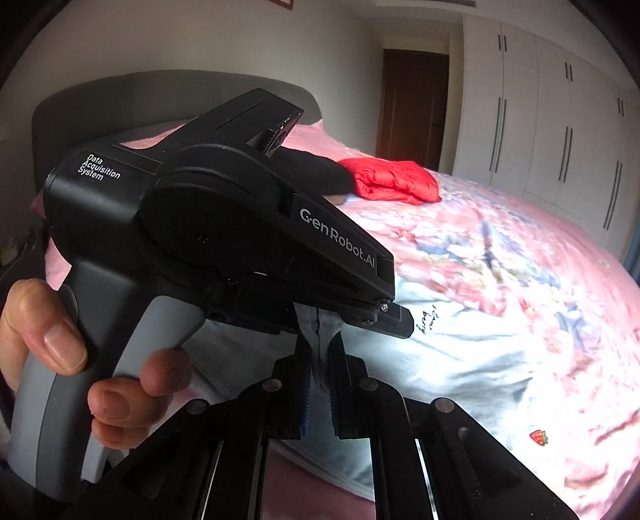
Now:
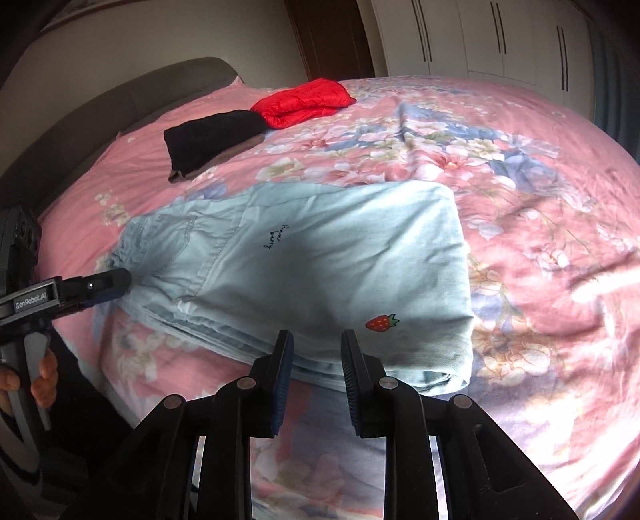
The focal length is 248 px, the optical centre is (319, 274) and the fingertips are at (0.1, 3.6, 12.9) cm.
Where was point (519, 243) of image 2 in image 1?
[572, 406]
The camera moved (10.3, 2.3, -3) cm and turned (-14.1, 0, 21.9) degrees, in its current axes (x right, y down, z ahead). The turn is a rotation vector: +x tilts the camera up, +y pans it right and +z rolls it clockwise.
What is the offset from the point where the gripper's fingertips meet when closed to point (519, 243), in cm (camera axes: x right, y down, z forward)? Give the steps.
In image 1: (572, 406)
Lens distortion: too large to triangulate
Estimated depth ≈ 15.8 cm
Right of the camera ≈ 17.0 cm
Down from the camera ≈ -2.7 cm
From the fingertips = (right, down, depth) − fingertips = (17.0, -2.7, 15.8) − (0.1, 3.6, 12.9) = (16.9, -6.3, 2.9) cm
Between the fingers? no
